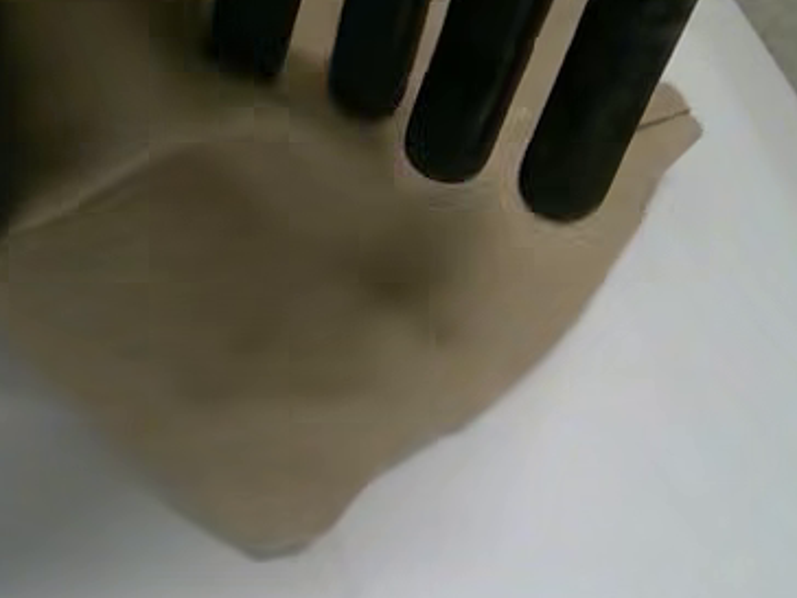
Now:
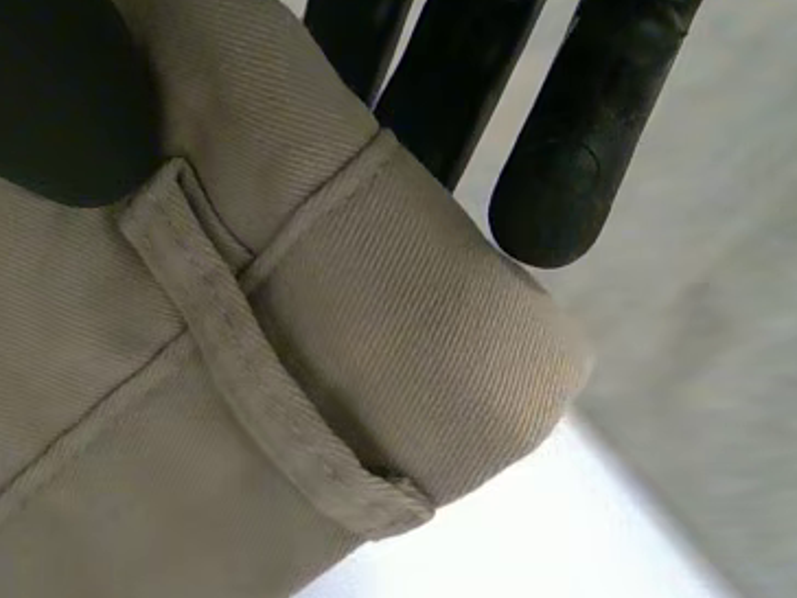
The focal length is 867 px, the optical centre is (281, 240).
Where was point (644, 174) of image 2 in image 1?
out of view
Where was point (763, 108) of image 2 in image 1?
out of view
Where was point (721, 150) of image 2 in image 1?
out of view
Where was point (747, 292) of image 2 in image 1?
out of view
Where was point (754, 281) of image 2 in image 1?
out of view
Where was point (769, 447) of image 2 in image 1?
out of view
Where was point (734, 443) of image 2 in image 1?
out of view
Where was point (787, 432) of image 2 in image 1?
out of view
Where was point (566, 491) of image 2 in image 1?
out of view
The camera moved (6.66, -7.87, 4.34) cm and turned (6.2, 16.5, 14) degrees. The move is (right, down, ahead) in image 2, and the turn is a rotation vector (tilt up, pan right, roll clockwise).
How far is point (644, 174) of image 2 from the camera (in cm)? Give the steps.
Match in image 1: out of view, so can't triangulate
Estimated depth ~ 57.4 cm
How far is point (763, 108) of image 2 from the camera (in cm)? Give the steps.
Match in image 1: out of view, so can't triangulate
Estimated depth ~ 53.0 cm
